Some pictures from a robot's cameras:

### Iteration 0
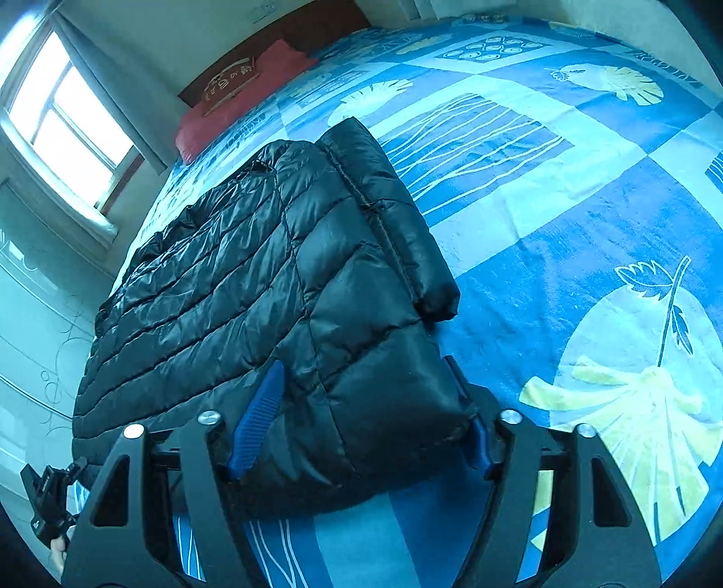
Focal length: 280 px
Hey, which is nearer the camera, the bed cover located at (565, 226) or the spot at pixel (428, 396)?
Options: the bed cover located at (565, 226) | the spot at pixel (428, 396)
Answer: the spot at pixel (428, 396)
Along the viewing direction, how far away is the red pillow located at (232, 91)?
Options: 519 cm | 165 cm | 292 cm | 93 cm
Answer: 93 cm
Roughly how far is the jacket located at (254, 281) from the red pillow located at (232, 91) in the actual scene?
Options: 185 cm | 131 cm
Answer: 131 cm

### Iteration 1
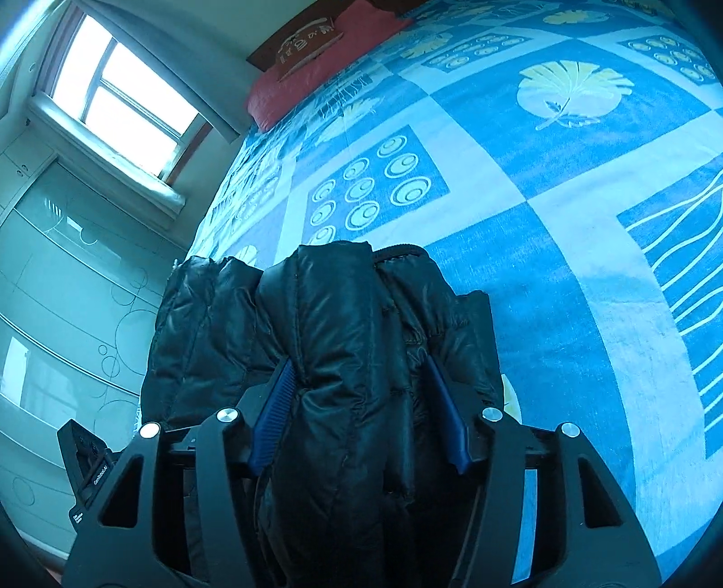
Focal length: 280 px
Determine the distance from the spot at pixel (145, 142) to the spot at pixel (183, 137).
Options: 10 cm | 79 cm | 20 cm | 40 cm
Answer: 40 cm
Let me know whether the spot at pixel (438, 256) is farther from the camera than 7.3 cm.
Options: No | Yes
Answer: Yes
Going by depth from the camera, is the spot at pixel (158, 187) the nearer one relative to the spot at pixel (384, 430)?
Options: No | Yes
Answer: No
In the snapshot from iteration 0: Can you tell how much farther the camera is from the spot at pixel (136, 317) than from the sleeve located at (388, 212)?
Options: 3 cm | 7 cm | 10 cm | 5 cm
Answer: 5 cm
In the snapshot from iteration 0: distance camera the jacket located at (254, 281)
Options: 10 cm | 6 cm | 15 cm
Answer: 15 cm
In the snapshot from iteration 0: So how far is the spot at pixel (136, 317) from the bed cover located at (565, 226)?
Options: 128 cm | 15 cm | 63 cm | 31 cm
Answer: 31 cm
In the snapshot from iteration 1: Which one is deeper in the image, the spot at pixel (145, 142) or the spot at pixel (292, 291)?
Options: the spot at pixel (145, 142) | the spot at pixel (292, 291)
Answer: the spot at pixel (145, 142)
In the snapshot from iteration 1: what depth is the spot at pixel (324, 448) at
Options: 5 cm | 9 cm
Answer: 9 cm
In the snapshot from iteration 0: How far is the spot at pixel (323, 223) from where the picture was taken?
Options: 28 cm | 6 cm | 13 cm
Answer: 13 cm
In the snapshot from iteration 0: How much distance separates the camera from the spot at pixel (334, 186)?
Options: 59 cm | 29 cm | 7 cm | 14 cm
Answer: 14 cm
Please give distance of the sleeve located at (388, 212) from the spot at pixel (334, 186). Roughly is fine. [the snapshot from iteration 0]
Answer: 4 cm
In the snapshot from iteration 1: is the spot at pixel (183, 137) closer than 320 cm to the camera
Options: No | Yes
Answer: Yes
